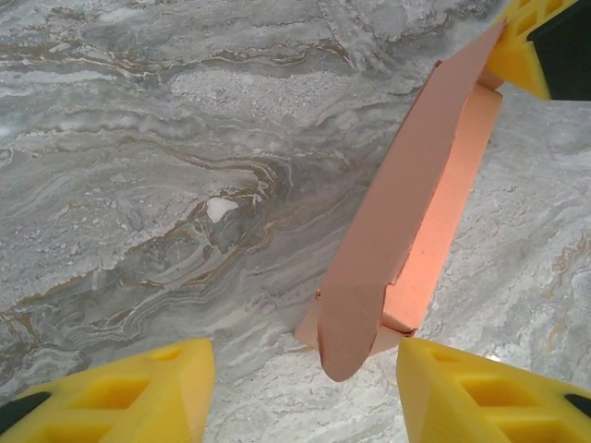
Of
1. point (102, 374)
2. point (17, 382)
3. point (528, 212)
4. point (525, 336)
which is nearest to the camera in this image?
point (102, 374)

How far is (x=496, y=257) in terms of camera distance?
27.1cm

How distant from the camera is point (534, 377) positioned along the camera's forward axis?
6.9cm

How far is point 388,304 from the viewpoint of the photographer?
0.136 metres

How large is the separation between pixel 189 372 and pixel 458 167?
0.147 m

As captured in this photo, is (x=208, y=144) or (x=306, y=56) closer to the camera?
(x=208, y=144)

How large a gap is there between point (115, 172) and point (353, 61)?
0.761ft

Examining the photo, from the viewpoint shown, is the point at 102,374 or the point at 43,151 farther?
the point at 43,151

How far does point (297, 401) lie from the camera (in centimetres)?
21.3

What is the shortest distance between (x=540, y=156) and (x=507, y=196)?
0.062 m

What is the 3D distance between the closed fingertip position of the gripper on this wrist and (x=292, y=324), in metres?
0.142

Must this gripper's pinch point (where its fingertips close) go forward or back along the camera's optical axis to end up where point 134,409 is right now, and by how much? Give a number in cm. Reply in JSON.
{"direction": "back", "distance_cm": 3.4}

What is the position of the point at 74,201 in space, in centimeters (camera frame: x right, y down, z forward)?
(-15.5, -1.4, 24.7)

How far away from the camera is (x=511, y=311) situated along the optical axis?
0.835ft

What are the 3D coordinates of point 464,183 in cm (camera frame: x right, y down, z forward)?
(7.7, -1.8, 16.8)

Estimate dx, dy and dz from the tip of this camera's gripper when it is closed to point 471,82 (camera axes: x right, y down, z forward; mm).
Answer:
(71, -94, 58)

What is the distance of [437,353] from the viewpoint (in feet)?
0.264

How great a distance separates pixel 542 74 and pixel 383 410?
196 mm

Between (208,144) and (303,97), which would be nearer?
(208,144)

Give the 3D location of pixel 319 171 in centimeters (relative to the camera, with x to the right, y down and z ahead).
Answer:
(1.5, -4.0, 28.4)

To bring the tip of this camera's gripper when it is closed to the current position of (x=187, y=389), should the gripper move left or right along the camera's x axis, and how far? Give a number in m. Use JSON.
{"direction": "left", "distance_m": 0.025}

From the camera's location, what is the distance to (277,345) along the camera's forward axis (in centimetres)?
22.5

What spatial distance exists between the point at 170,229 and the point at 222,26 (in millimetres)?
211

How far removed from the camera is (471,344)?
0.241m

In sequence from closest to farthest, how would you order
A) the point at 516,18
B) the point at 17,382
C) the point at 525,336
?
the point at 516,18 → the point at 17,382 → the point at 525,336

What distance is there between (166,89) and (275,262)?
174mm

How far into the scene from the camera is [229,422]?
0.669 ft
